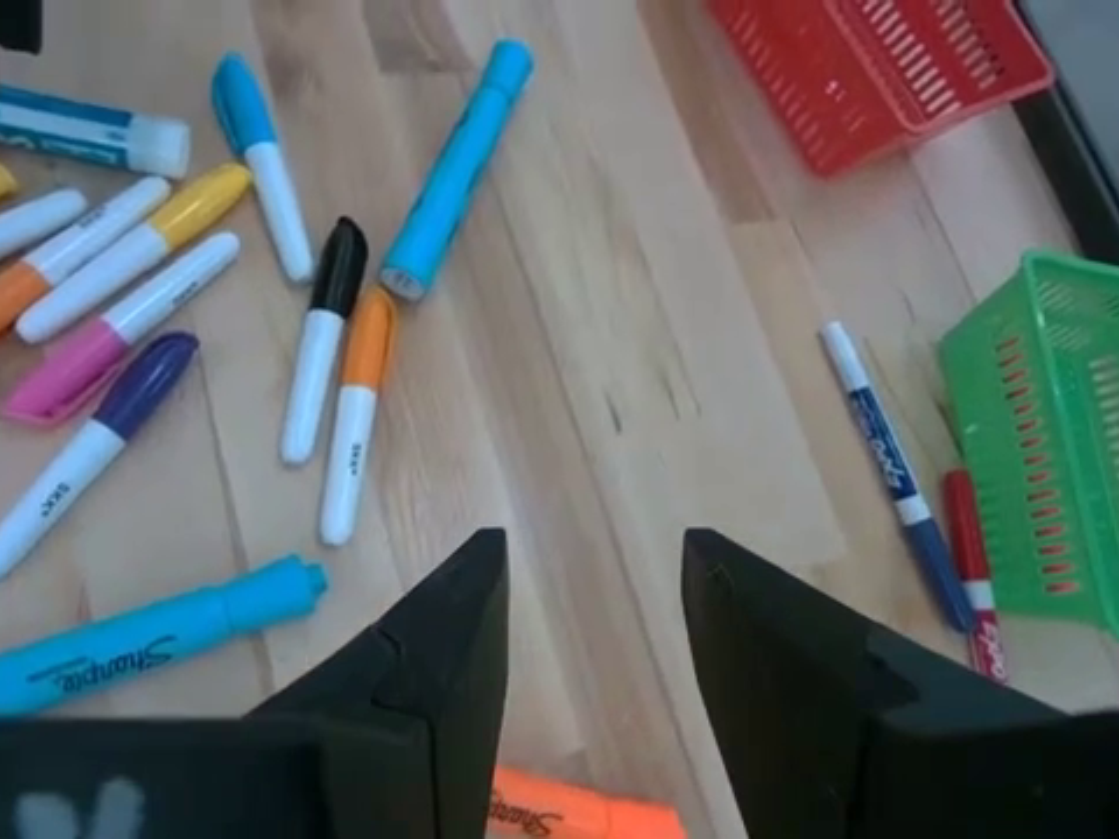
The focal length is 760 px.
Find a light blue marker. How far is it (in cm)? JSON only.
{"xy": [78, 663], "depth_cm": 19.6}
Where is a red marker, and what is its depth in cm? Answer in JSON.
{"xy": [968, 513], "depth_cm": 31.7}
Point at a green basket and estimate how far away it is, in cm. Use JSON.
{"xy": [1103, 418], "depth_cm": 36.3}
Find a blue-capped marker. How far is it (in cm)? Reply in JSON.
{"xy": [138, 392], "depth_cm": 22.5}
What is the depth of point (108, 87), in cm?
26.1
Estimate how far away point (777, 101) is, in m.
0.357
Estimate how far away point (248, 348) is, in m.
0.250
